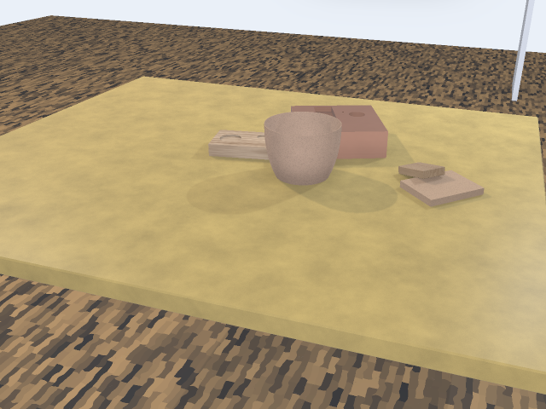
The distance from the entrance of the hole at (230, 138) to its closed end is 0.4 cm.
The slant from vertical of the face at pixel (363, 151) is 0°.
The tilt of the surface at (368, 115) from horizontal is 1°.
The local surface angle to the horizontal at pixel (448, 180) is 0°.
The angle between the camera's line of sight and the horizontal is 26°.
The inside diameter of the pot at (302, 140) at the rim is 13.4 cm.
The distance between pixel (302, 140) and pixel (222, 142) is 23.4 cm.
